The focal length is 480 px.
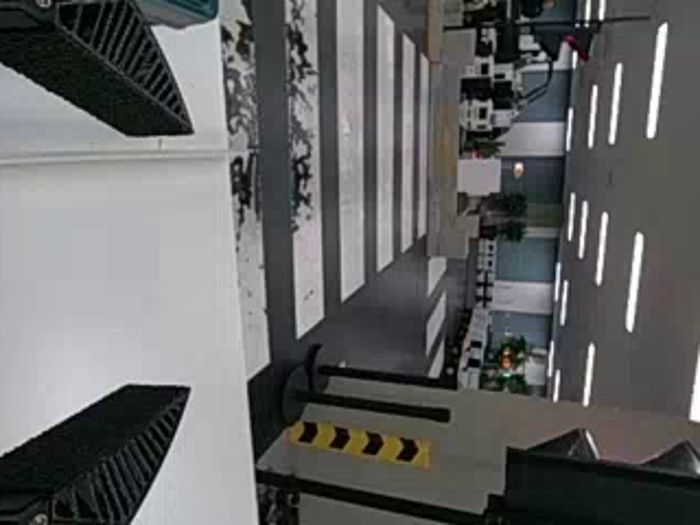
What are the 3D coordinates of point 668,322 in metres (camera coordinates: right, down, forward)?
(3.157, 0.597, 4.589)

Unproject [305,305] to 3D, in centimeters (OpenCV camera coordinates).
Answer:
(-26.1, 25.2, 282.4)

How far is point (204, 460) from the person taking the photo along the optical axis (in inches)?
26.27

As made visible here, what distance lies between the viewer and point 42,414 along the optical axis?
17.07 inches

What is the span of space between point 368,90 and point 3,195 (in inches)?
142.19

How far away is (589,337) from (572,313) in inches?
92.56

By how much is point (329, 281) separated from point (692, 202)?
11.278ft

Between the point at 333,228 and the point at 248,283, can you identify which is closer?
the point at 248,283

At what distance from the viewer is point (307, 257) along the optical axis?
280.6 centimetres

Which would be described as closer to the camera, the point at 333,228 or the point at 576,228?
the point at 333,228

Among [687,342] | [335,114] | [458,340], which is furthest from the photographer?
[458,340]

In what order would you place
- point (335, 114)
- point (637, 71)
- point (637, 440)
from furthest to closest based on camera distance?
point (637, 71), point (335, 114), point (637, 440)

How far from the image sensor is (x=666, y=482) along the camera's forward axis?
1.491m

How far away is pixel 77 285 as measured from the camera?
1.509 feet

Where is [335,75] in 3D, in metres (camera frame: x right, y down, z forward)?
(-0.088, -1.210, 3.055)

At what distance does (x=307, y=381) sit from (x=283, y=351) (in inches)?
12.76

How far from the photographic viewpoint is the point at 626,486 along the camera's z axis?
4.989 ft

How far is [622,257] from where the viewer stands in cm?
660.1

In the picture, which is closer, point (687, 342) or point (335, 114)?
point (335, 114)

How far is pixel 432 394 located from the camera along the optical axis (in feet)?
10.476

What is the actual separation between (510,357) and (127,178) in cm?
1167.1

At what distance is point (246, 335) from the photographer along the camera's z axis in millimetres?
2204

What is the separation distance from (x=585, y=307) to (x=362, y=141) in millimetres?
7382
